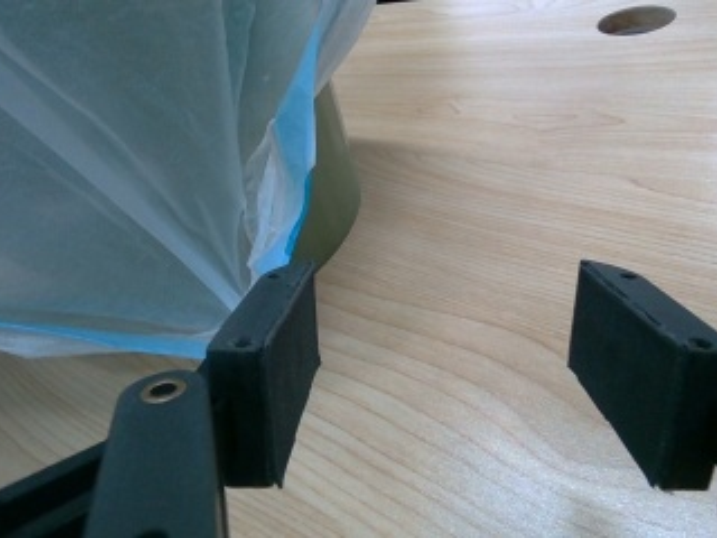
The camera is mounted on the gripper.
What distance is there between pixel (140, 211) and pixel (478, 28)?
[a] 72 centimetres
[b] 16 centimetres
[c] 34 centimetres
c
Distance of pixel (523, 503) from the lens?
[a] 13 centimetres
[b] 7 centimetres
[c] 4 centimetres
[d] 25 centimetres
a
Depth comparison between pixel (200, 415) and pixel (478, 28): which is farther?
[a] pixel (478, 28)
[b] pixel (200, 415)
a
